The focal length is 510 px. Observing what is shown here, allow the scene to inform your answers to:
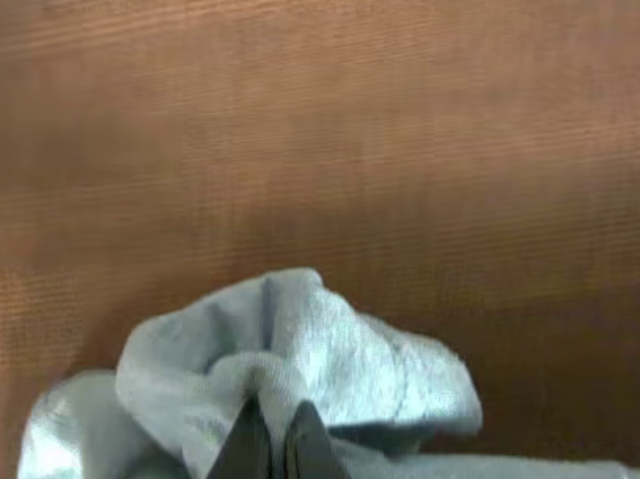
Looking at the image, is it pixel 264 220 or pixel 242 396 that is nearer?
pixel 242 396

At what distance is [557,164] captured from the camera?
0.628ft

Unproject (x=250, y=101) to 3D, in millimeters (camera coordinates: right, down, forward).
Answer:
(-26, -51, 187)

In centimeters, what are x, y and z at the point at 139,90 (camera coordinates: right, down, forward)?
(-6.7, -5.5, 18.5)

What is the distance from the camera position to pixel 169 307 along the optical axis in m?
0.18

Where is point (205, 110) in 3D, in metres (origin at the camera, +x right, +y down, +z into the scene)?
(-0.042, -0.047, 0.186)

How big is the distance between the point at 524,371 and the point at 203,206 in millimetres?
130

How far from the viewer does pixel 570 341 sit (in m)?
0.19

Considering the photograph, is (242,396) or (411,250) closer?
(242,396)

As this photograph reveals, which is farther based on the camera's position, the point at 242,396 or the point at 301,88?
the point at 301,88

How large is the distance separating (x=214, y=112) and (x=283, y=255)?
0.191ft

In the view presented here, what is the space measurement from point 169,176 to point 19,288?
6.9cm

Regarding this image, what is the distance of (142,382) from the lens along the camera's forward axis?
10.4cm

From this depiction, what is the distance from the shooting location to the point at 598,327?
7.45 inches

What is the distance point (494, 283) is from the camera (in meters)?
0.19

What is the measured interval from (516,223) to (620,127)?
52 mm

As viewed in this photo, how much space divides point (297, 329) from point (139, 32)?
139 mm

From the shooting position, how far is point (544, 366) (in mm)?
187

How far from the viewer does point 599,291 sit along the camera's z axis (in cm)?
19.0

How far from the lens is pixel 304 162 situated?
0.613ft

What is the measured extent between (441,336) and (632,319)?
70 mm
